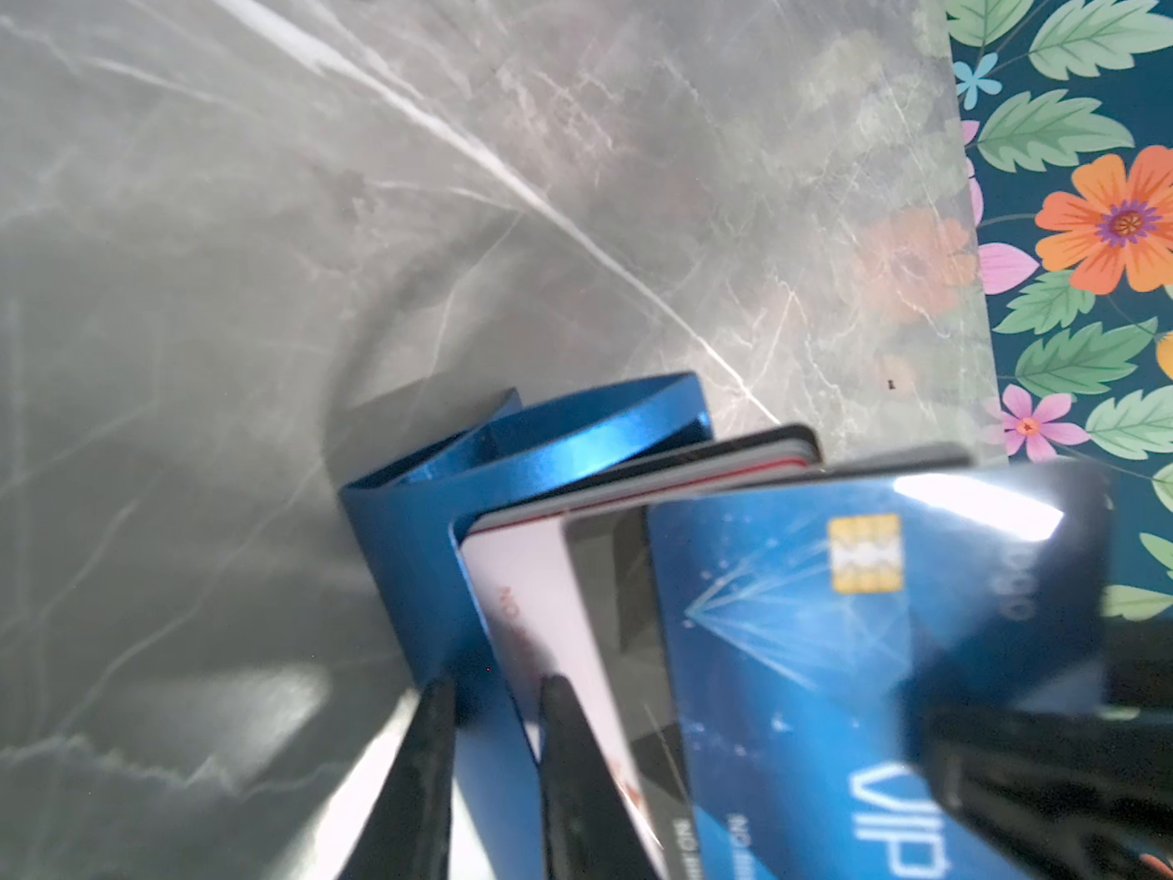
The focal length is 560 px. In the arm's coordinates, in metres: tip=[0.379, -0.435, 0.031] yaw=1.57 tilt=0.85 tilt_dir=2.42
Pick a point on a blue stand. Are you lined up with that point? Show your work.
Blue stand: pixel (408, 542)
Spot straight below the gripper: (499, 712)
Error right in the picture ≈ -0.018 m
Error up in the picture ≈ 0.028 m
Picture right, in the arm's axes = (cos(yaw), sin(yaw)) = (cos(1.57), sin(1.57)) = (0.001, 1.000)
Picture up, in the arm's axes = (-sin(yaw), cos(yaw)) = (-1.000, 0.001)
Move = error right * picture right + error up * picture up = -0.018 * (0.001, 1.000) + 0.028 * (-1.000, 0.001) = (-0.028, -0.018) m
New position = tip + move = (0.379, -0.435) + (-0.028, -0.018) = (0.351, -0.453) m
Length of the move = sqrt((-0.028)^2 + (-0.018)^2) = 0.033 m
Lined up (within 0.02 m)? 0.033 >= 0.02, so no
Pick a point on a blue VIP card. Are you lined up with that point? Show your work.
Blue VIP card: pixel (789, 666)
Spot straight below the gripper: (499, 712)
Error right in the picture ≈ 0.019 m
Error up in the picture ≈ 0.013 m
Picture right, in the arm's axes = (cos(yaw), sin(yaw)) = (cos(1.57), sin(1.57)) = (0.001, 1.000)
Picture up, in the arm's axes = (-sin(yaw), cos(yaw)) = (-1.000, 0.001)
Move = error right * picture right + error up * picture up = 0.019 * (0.001, 1.000) + 0.013 * (-1.000, 0.001) = (-0.013, 0.019) m
New position = tip + move = (0.379, -0.435) + (-0.013, 0.019) = (0.366, -0.416) m
Length of the move = sqrt((-0.013)^2 + 0.019^2) = 0.023 m
Lined up (within 0.02 m)? 0.023 >= 0.02, so no
